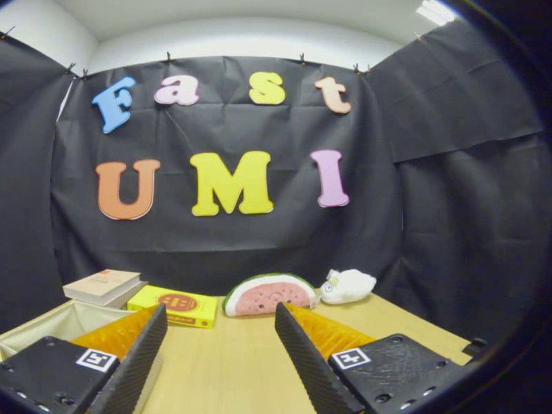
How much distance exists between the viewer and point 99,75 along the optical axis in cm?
82.1

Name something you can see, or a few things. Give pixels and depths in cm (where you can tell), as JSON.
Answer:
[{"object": "light wooden table", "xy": [220, 383]}, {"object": "watermelon-slice plush", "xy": [270, 295], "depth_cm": 65.3}, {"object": "beige fabric storage box", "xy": [53, 328]}, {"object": "flat yellow box", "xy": [175, 305], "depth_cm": 58.0}, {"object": "small white plush", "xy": [347, 286], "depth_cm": 69.5}]

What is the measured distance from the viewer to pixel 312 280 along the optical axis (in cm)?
103.1

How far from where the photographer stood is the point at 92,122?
835 mm

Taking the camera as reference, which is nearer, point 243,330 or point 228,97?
point 243,330

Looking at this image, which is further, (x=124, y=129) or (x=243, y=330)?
(x=124, y=129)

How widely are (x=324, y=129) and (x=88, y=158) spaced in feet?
4.066

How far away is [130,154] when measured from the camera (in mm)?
886

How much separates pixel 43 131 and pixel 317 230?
5.012ft

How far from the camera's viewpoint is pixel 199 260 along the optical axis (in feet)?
3.012

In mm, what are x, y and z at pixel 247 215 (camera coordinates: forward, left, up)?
(988, 125, -42)

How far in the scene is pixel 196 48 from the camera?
3.243ft

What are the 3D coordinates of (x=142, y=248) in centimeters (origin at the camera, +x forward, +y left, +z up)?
(86.5, 59.1, -22.2)

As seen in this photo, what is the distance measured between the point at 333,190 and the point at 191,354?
95.3 centimetres

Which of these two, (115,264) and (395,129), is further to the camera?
(395,129)

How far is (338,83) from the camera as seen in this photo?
1146mm

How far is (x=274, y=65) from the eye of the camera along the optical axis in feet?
3.503

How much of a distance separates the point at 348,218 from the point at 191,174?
790 millimetres
